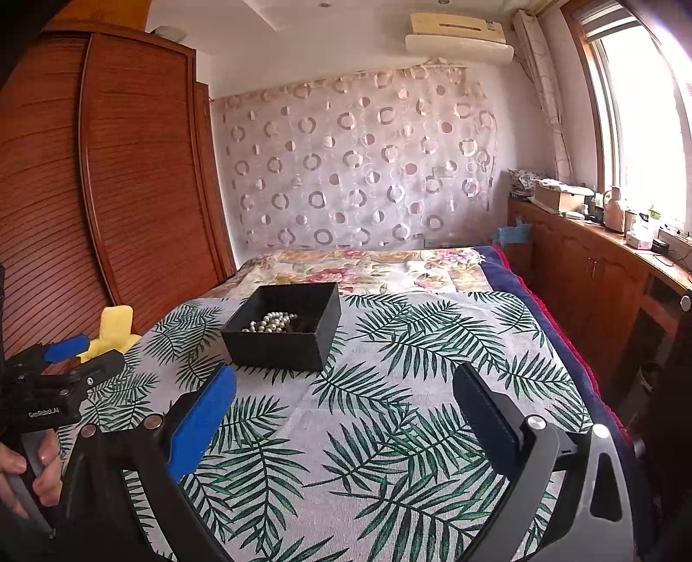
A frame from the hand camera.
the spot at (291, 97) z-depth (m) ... 1.74
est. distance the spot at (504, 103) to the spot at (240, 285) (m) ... 2.38
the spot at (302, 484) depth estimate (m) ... 0.18
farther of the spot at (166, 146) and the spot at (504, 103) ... spot at (504, 103)
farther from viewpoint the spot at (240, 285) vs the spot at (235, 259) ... spot at (235, 259)
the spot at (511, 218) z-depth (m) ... 1.82
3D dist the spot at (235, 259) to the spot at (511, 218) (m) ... 2.54
